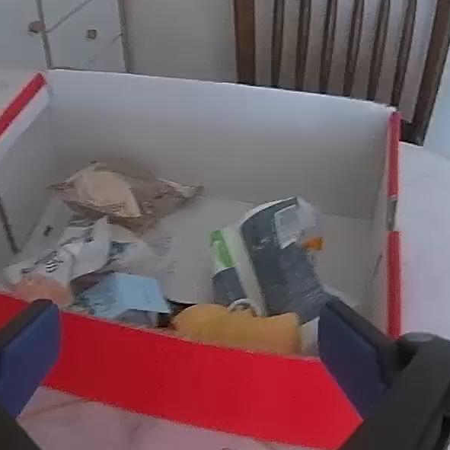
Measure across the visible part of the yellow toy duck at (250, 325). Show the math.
Real span ~ 6.7 cm
Opposite edges: (178, 313), (299, 333)
Span in the image = sqrt((299 - 178)**2 + (333 - 313)**2) = 123 px
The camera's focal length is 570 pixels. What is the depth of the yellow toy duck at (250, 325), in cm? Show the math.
Distance = focal length * real span / span in the image = 570 * 6.7 / 123 = 31.0 cm
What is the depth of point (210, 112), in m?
0.423
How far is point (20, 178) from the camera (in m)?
0.426
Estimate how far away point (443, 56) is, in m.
0.995
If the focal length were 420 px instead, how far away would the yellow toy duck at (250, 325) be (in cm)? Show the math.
Distance = focal length * real span / span in the image = 420 * 6.7 / 123 = 22.9 cm
